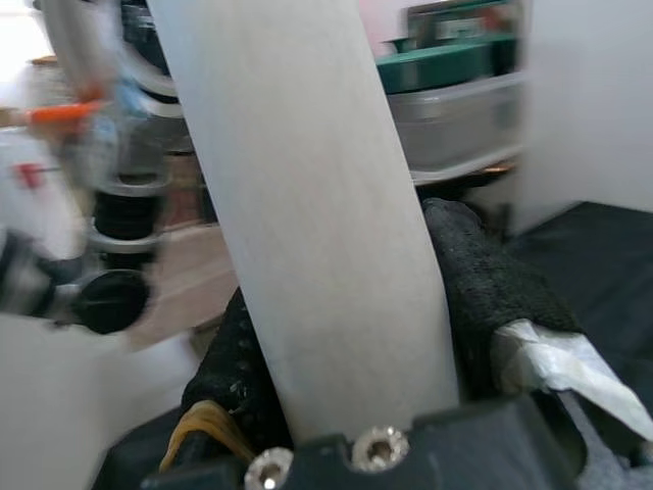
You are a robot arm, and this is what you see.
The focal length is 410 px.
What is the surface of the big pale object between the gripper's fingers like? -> It is mostly plain and off-white, with only faint smudges.
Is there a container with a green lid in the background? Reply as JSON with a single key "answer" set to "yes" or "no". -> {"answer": "yes"}
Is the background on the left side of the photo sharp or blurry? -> The background on the left is blurry, as if the camera was moving.
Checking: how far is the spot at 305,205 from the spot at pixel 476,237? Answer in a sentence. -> The Euclidean distance from the spot at 305,205 to the spot at pixel 476,237 measures 3.2 cm.
